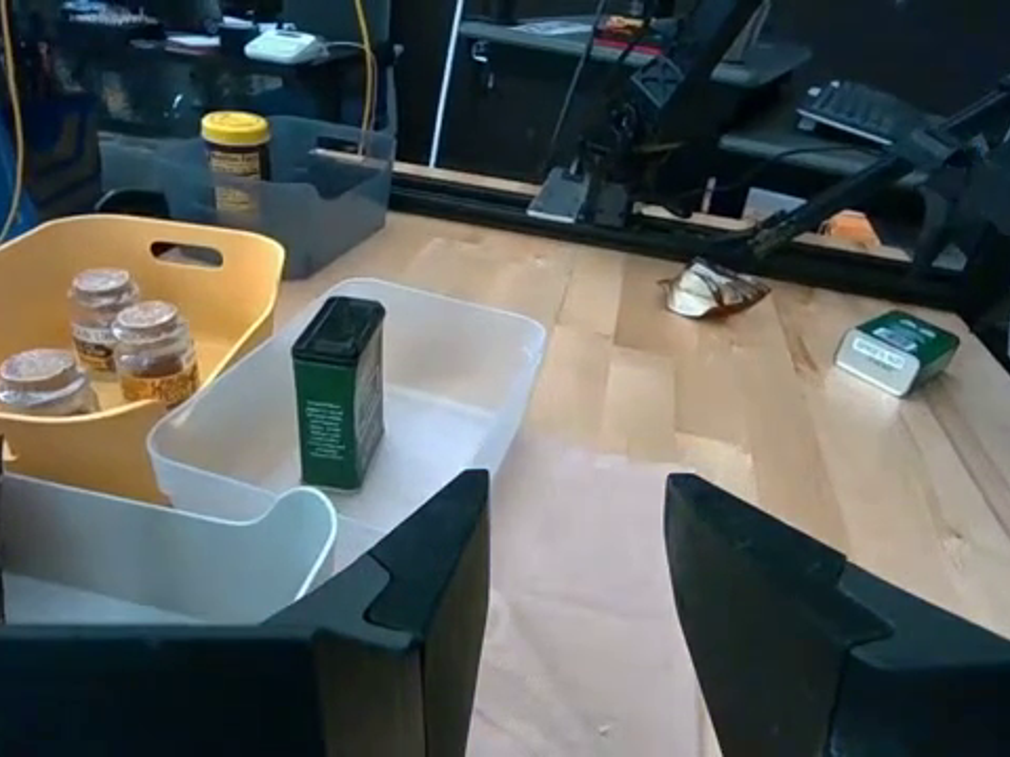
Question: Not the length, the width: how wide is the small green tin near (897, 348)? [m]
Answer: About 0.071 m.

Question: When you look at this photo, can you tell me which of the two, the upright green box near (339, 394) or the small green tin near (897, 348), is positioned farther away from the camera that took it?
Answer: The small green tin.

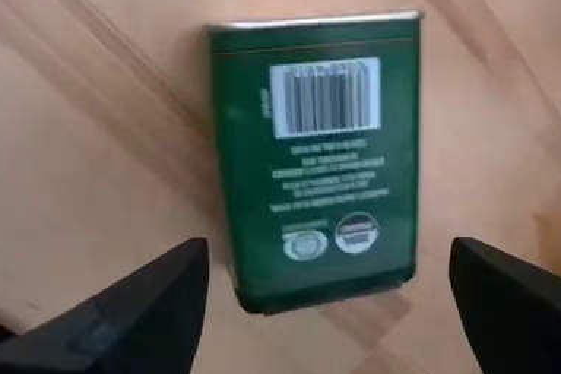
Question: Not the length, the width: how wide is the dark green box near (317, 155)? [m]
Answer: About 0.056 m.

